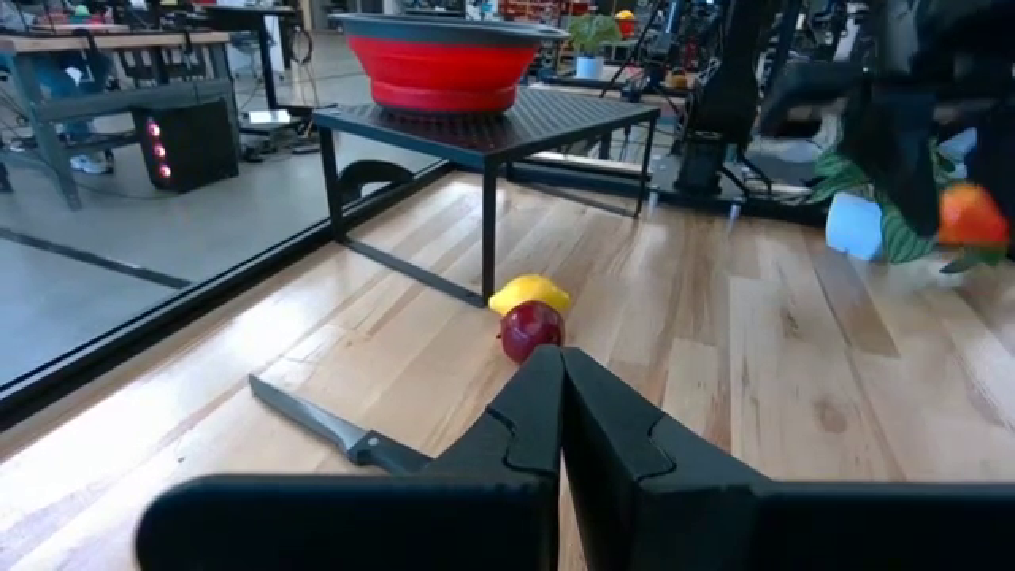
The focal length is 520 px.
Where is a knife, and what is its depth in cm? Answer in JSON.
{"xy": [368, 446], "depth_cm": 29.2}
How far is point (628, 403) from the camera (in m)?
0.08
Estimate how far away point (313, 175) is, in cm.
352.8
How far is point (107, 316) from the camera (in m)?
1.90
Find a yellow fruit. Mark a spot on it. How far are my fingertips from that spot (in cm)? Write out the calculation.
Where the fingertips would meet: pixel (558, 379), depth ≈ 11.0 cm
Yellow fruit: pixel (530, 287), depth ≈ 41.7 cm
Ahead = object depth − fingertip depth = 41.7 − 11.0 = 30.7 cm
Right of the fingertips ≈ 0.6 cm
Down from the fingertips ≈ -2.0 cm
Total distance = √(ahead² + right² + down²) = √(30.7² + 0.6² + (-2.0)²) = 30.8 cm
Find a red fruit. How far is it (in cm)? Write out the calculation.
Position in the image: (533, 322)
Opposite edges: (501, 342), (559, 315)
Size in the image = √((559 − 501)² + (342 − 315)²) = 64 px
True size ≈ 4.6 cm
Depth = focal length × true size ÷ size in the image = 520 × 4.6 ÷ 64 = 37.4 cm
